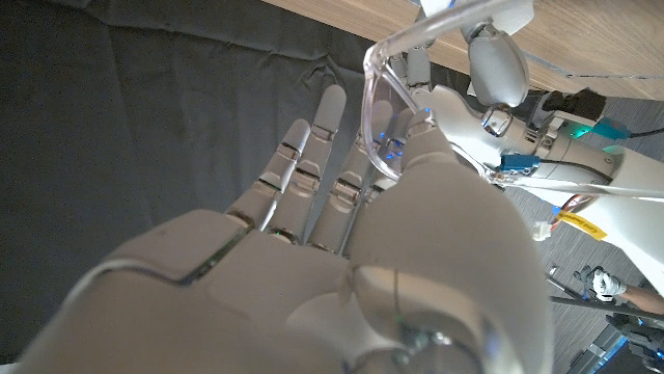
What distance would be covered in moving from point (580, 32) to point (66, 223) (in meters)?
0.946

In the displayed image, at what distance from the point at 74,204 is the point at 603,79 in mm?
1093

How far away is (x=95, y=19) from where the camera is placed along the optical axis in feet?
1.292

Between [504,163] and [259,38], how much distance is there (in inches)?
19.30

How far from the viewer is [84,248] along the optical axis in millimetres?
536

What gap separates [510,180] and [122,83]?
25.37 inches

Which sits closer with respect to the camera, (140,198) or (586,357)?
(140,198)

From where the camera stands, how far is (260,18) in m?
0.464

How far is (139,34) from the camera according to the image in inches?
16.46

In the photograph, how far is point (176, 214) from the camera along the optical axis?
22.35 inches

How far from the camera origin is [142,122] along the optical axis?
18.55 inches

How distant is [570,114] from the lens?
0.215 meters

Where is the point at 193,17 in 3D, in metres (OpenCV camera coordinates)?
(-0.267, -0.307, 0.430)

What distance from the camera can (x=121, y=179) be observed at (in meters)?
0.501

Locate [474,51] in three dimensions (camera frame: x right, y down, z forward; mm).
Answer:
(123, -118, 205)

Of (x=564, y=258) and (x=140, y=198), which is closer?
(x=140, y=198)

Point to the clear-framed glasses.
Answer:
(376, 72)

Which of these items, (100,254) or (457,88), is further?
(457,88)
